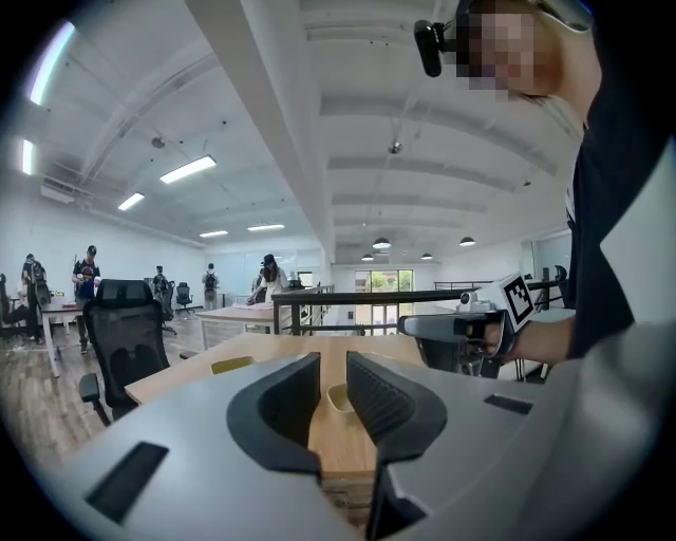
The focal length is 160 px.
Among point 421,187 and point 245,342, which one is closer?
point 245,342

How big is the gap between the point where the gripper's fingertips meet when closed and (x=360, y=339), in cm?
86.0

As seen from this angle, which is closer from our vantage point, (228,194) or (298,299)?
(298,299)

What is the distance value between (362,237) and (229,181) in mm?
5111

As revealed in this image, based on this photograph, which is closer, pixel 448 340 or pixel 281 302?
pixel 448 340

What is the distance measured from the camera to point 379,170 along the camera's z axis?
11.113 ft

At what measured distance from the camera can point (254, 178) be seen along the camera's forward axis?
11.357ft

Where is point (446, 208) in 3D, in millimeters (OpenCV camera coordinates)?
(3633, -2124, 4442)

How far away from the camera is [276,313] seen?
1124 millimetres

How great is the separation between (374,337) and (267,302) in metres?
1.965

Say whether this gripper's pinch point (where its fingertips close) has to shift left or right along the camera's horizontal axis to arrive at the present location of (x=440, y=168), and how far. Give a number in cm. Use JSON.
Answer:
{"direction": "right", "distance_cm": 262.8}

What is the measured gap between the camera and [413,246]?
257.12 inches

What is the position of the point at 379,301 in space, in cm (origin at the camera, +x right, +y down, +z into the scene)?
(30.3, 19.8, 107.2)

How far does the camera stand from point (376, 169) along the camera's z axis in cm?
336.2

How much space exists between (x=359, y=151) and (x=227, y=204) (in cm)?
430.1

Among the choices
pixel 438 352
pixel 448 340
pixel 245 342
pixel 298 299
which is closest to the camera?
pixel 448 340

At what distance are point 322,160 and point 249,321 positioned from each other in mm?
3511

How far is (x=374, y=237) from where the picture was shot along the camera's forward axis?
6.527 metres

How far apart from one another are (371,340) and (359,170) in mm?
3839

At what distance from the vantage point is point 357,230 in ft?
20.207

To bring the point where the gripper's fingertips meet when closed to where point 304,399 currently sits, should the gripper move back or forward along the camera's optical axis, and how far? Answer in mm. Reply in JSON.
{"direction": "back", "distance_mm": 23}

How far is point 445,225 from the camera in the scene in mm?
5457

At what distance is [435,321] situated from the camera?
0.523 ft

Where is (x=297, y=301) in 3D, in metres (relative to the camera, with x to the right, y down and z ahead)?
(-0.270, 0.201, 1.095)

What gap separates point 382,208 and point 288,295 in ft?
15.666

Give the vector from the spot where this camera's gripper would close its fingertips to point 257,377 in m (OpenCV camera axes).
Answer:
(-0.047, -0.002, -0.044)

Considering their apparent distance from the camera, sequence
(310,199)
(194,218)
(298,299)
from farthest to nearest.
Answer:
(194,218)
(310,199)
(298,299)
